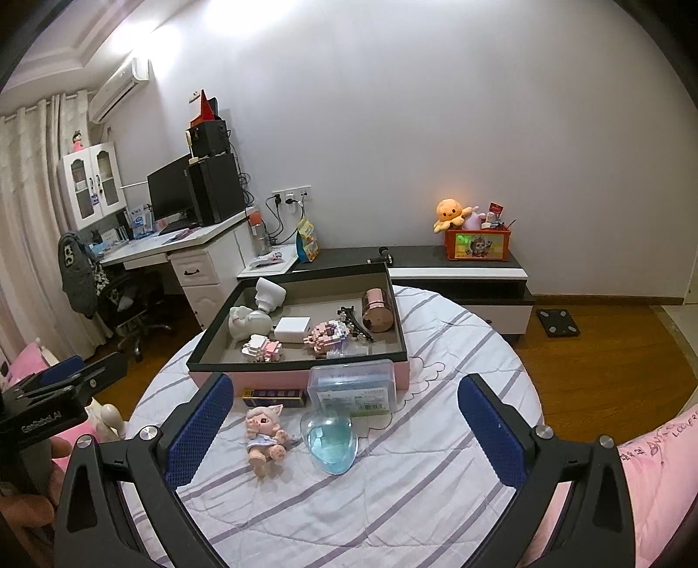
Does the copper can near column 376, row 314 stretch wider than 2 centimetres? yep
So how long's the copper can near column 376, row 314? around 6.7 centimetres
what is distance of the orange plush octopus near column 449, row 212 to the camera around 116.8 centimetres
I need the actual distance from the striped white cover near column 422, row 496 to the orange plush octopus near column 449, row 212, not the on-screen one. around 122.6 centimetres
